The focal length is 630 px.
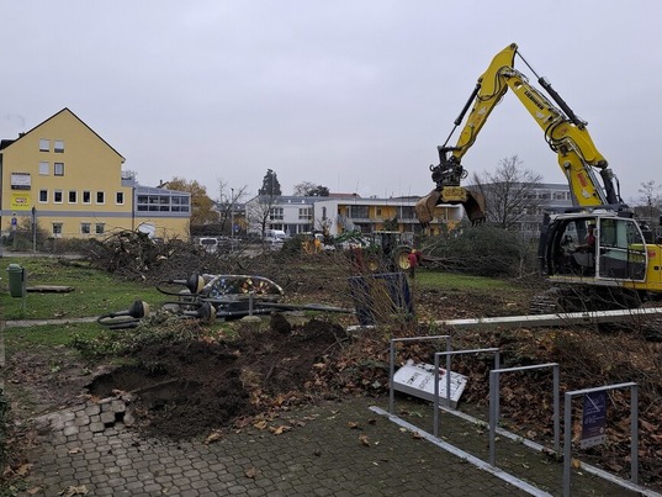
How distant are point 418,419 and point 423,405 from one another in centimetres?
54

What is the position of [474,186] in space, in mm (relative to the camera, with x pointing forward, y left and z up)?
(62147, -13987, 6034)

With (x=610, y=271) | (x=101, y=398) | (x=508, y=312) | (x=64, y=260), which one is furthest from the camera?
(x=64, y=260)

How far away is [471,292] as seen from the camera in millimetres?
21227

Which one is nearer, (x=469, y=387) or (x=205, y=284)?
(x=469, y=387)

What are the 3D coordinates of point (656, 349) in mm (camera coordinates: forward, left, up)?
(6036, -3060, -952)

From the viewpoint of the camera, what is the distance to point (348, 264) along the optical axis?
425 inches

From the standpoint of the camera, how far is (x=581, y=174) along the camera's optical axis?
15.8 meters

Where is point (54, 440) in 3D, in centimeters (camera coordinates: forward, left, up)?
(580, 259, -181)

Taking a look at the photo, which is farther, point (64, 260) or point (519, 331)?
point (64, 260)

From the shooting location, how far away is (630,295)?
13128 millimetres

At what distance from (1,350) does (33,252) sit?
35374 mm

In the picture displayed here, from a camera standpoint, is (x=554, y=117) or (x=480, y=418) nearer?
(x=480, y=418)

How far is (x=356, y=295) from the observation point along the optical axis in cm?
965

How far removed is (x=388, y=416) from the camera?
6.73 meters

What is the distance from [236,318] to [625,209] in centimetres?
900

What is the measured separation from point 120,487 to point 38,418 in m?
2.06

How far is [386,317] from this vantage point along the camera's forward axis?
901 cm

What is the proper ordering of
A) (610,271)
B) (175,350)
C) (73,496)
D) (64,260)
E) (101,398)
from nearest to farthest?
1. (73,496)
2. (101,398)
3. (175,350)
4. (610,271)
5. (64,260)

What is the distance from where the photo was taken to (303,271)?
809 inches

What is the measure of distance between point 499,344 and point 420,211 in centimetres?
1075

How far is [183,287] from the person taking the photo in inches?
803

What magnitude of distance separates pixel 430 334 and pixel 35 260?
98.0 ft
